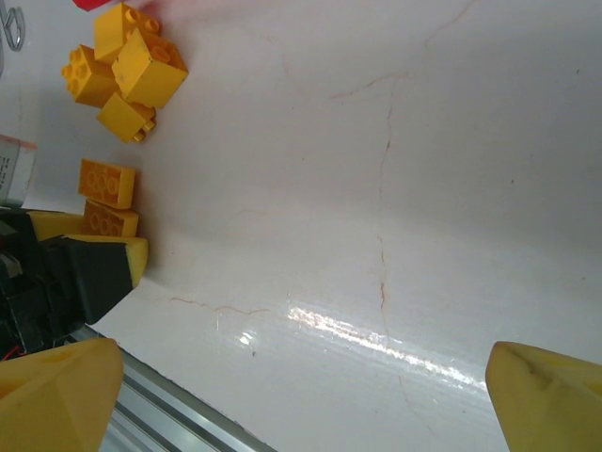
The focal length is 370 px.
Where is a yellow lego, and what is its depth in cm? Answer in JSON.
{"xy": [90, 79], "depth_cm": 27.7}
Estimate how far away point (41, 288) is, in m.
0.222
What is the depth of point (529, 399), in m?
0.078
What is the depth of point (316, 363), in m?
0.213
